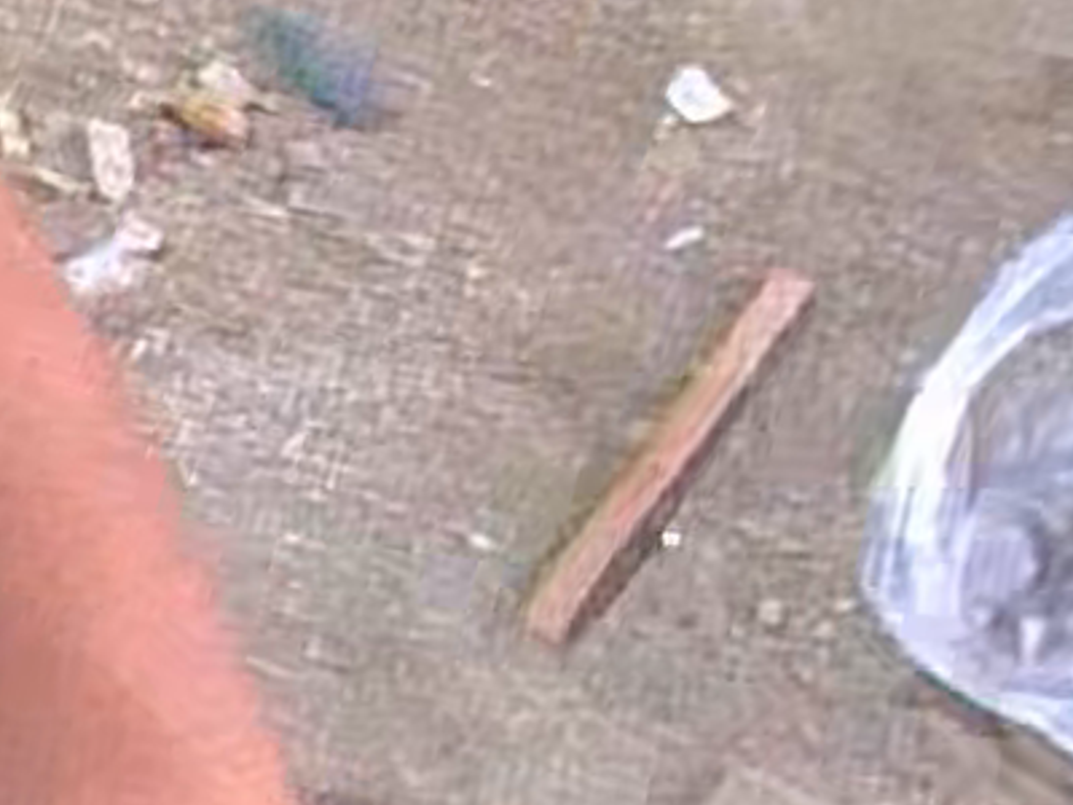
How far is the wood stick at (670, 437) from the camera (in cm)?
44.6
